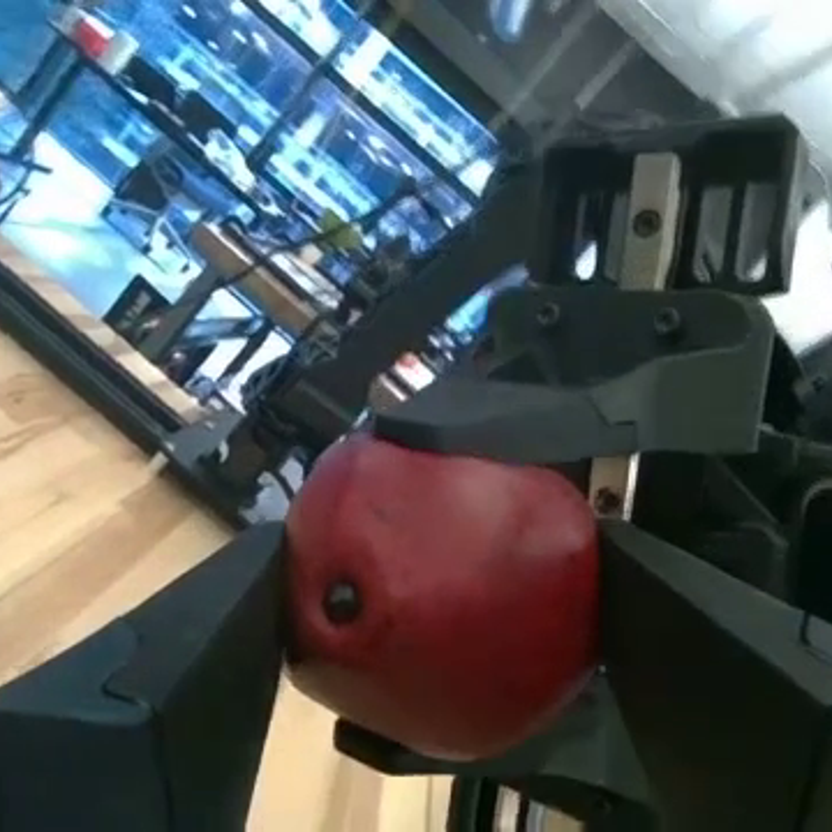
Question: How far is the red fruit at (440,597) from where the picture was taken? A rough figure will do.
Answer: Approx. 4 inches.

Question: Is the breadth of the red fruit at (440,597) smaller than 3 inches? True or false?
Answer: True.

